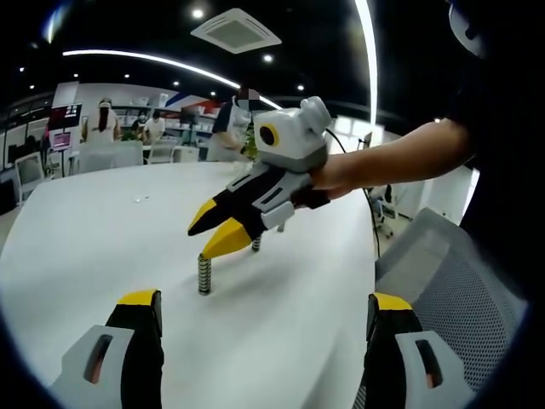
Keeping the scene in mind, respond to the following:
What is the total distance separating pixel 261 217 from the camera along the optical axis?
0.17 meters

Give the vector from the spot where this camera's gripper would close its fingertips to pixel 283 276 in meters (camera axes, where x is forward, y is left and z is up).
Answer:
(0.144, -0.018, -0.040)

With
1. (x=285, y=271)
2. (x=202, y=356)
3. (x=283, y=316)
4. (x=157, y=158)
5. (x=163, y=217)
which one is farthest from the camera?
(x=157, y=158)

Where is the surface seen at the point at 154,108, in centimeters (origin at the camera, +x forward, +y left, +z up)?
(361.7, 315.4, 283.1)

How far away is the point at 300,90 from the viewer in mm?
4004

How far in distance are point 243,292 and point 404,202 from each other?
5.42 metres

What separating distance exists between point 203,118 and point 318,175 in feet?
18.15

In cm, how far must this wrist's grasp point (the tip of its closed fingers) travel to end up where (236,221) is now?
8.2

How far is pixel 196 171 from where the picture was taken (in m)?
0.91

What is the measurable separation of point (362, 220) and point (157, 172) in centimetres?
93.5

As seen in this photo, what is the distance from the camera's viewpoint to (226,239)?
0.17m

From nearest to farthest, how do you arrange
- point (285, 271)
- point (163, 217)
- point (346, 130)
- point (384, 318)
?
1. point (384, 318)
2. point (285, 271)
3. point (163, 217)
4. point (346, 130)

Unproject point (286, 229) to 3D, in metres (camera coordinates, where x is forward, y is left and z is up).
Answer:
(0.423, -0.041, -0.043)

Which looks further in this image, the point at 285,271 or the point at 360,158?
the point at 285,271

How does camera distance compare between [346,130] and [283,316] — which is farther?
[346,130]

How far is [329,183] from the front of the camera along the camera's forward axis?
20.2 centimetres

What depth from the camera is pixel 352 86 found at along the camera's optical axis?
9.747 ft

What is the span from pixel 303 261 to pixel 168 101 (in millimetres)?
5632

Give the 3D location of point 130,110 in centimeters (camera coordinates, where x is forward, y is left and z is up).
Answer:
(306.9, 359.2, 262.4)

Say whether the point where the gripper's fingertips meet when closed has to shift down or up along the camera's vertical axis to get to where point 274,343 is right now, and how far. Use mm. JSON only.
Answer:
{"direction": "down", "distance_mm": 76}

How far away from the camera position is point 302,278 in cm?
26.2

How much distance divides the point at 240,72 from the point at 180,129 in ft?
7.61

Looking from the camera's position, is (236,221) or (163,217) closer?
(236,221)

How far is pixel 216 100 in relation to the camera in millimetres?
4873

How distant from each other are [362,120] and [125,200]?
553.2cm

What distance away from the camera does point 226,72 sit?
3594 millimetres

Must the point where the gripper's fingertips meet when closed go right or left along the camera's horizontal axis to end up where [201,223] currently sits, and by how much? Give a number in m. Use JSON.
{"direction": "left", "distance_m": 0.078}
